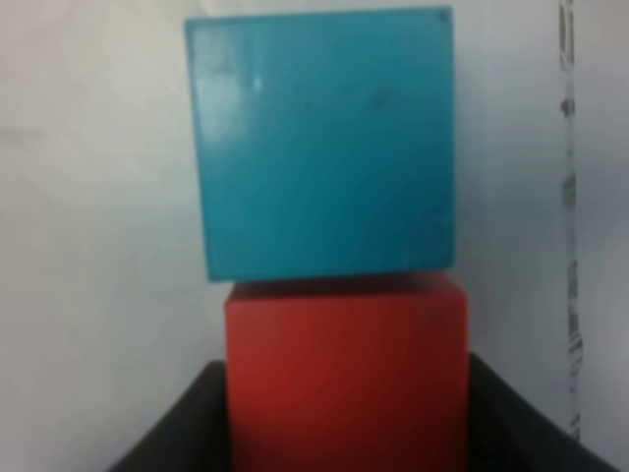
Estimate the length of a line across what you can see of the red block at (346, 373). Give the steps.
Physical span ≈ 4.1 cm
Edges: (226, 375), (468, 371)
Span in pixels = sqrt((468 - 226)^2 + (375 - 371)^2) = 242 px
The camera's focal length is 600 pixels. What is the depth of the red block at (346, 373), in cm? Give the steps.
Distance = focal length * physical span / span in pixels = 600 * 4.1 / 242 = 10.2 cm
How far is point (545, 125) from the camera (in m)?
0.13
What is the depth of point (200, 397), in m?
0.10
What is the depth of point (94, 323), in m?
0.13
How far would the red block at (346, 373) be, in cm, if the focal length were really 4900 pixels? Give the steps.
Distance = focal length * physical span / span in pixels = 4900 * 4.1 / 242 = 83.0 cm
